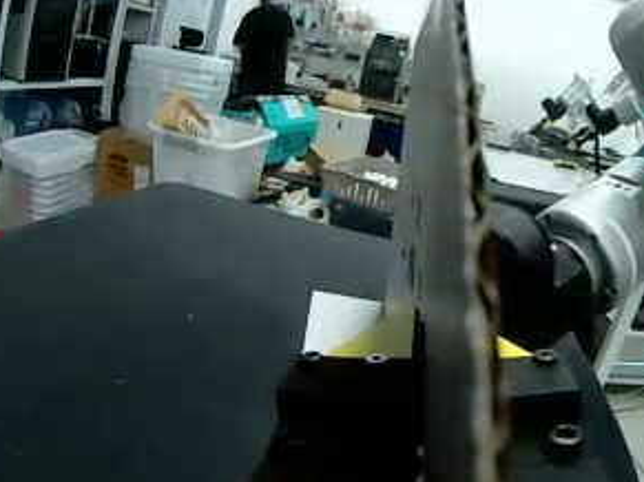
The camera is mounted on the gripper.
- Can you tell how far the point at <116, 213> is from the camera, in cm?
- about 63.3 cm
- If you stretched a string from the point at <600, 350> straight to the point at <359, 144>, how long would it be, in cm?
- about 270.7 cm
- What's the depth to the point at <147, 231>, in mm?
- about 603 mm
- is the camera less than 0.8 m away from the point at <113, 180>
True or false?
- false
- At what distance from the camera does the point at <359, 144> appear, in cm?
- about 372.3 cm
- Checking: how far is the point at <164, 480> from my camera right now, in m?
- about 0.257 m
